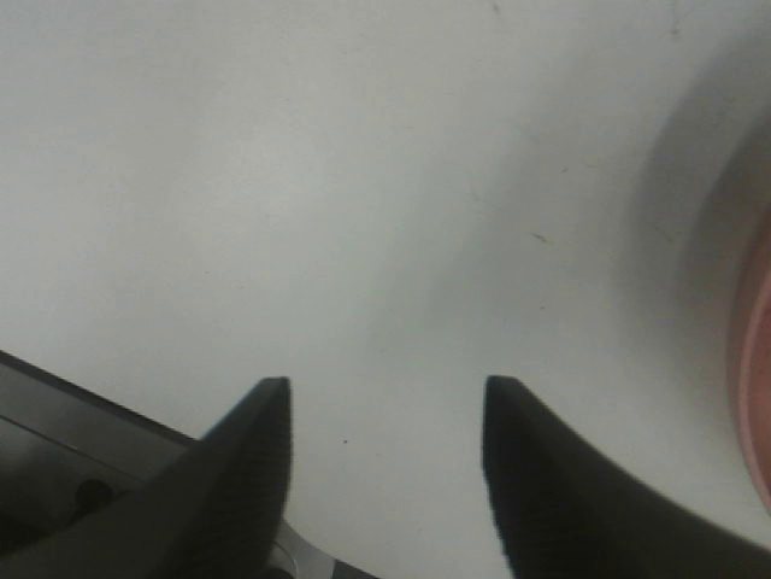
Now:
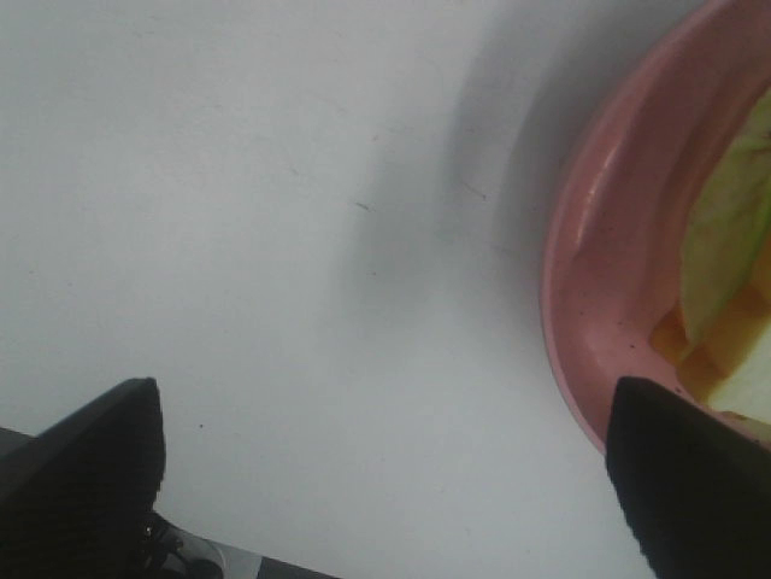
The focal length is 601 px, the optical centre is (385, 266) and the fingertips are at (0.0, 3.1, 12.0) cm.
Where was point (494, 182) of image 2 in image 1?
[683, 227]
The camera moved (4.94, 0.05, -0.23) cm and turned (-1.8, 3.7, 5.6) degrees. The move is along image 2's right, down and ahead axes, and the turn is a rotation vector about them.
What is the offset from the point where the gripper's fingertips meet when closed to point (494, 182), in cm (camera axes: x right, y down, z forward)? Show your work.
In image 1: (683, 227)
Lens distortion: small
With the camera's turn undone = (683, 227) rotated by (1.8, -3.7, -5.6) degrees = (631, 183)
Disparity in x = 631 − 494 = 137 px
Pixels from centre = 631 − 385 = 246 px
Depth = (focal length × move right − pixels from centre × move ahead) ÷ disparity = (601 × 4.94 − 246 × (-0.23)) ÷ 137 = (2968.94 − (-56.58)) ÷ 137 = 3025.52 ÷ 137 = 22.1 cm
Right of the camera = (x − centre x) × depth ÷ focal length = (494 − 385) × 22.1 ÷ 601 = 4.0 cm
Down from the camera = (y − centre y) × depth ÷ focal length = (182 − 266) × 22.1 ÷ 601 = -3.1 cm
From the fingertips = (right, down, depth) − fingertips = (4.0, -3.1, 22.1) − (0.0, 3.1, 12.0) = (4.0, -6.2, 10.1) cm
Between the fingers? no
